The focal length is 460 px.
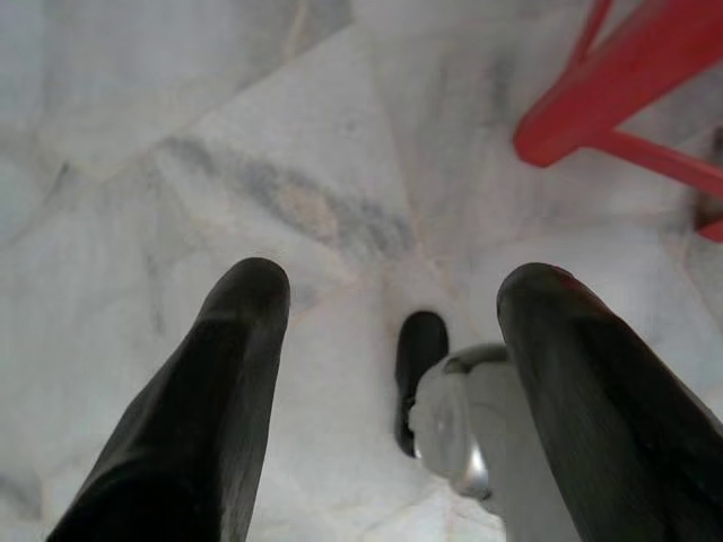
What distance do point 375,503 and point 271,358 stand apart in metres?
0.632

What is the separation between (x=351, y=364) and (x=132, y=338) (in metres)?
0.323

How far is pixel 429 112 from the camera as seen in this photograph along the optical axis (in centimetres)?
65.9

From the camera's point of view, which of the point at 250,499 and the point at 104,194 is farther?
the point at 104,194

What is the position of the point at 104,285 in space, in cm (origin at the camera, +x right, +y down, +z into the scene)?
(-37.9, 2.4, 66.9)

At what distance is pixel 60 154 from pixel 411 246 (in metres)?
0.541

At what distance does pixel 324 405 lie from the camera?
2.113 feet

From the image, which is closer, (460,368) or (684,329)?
(460,368)

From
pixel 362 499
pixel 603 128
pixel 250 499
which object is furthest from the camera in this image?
pixel 362 499

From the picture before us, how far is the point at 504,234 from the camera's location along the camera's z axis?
0.649 m

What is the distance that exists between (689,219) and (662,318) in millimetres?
148

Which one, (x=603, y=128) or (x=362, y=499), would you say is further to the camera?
(x=362, y=499)

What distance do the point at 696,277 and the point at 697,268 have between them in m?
0.013

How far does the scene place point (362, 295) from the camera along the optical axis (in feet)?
2.135

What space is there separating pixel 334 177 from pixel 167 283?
0.289 m

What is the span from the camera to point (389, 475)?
63.7 cm

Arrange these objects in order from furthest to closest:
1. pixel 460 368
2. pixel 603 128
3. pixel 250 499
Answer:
pixel 603 128, pixel 460 368, pixel 250 499

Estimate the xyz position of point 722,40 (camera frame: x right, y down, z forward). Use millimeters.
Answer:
(273, -173, 343)

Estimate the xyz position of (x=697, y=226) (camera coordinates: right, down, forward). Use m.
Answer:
(0.480, -0.061, 0.644)

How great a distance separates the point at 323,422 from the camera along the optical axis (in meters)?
0.643

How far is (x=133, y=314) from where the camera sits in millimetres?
665

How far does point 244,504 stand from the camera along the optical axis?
69mm

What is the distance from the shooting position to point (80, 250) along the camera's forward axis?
0.672 m
